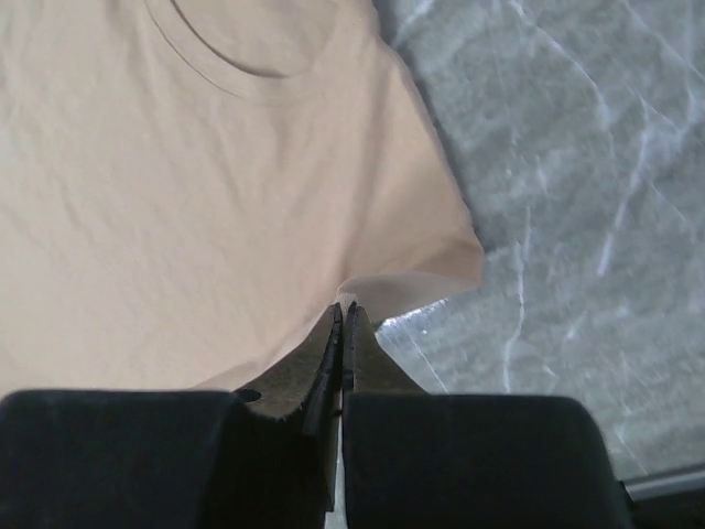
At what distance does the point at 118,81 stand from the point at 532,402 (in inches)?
14.01

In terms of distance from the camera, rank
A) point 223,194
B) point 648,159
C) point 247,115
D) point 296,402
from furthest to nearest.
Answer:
1. point 223,194
2. point 247,115
3. point 648,159
4. point 296,402

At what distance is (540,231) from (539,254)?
13 millimetres

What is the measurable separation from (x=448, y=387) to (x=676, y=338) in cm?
13.9

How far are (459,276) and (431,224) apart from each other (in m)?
0.037

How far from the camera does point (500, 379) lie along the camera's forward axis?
0.287m

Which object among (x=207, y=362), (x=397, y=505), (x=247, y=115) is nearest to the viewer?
(x=397, y=505)

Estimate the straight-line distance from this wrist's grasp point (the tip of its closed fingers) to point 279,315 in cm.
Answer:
18.2

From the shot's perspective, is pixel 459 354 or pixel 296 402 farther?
pixel 459 354

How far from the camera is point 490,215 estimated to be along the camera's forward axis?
0.259 m

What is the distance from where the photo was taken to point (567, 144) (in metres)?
0.236

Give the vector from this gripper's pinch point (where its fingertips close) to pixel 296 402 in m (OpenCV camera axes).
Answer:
(-0.005, 0.004, -0.081)

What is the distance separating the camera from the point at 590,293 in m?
0.255

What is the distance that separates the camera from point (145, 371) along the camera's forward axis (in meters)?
0.378

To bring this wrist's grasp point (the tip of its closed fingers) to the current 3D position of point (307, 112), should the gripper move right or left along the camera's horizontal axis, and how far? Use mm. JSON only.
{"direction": "left", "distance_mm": 28}

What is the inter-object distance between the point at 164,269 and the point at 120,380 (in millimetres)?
131

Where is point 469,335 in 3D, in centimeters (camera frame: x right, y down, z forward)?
(7.1, 4.8, 28.4)

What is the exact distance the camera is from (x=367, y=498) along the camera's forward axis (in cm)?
2.9

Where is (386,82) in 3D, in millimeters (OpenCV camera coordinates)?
(14, -106, 253)

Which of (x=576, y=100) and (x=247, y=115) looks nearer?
(x=576, y=100)

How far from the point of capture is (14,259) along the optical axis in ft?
1.259

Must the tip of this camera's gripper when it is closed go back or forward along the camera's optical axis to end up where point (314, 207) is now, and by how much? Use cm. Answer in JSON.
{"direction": "forward", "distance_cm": 13.9}

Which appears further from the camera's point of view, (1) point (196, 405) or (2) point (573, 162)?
(2) point (573, 162)

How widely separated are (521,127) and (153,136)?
248 mm

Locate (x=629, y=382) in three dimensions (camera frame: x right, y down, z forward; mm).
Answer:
(165, 74, 264)

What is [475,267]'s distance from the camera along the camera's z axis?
0.869 feet

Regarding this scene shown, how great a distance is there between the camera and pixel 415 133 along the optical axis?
0.257m
